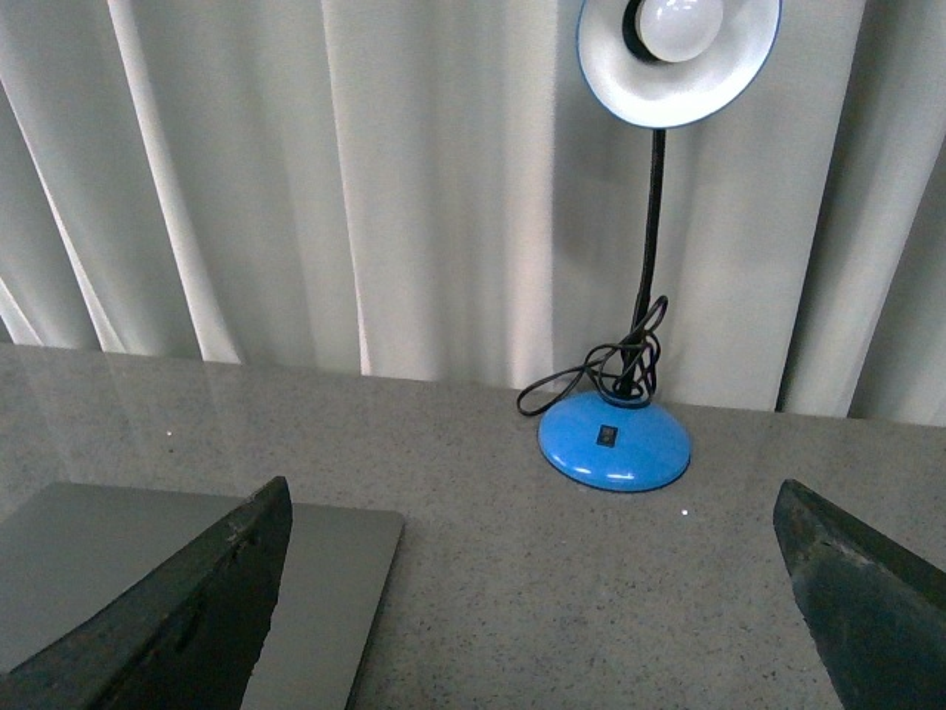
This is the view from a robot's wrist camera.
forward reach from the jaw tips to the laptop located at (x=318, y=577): 203 millimeters
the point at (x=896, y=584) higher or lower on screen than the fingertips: lower
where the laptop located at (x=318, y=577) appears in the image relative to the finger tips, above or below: below
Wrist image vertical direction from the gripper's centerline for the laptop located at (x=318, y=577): down
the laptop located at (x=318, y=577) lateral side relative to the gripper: left
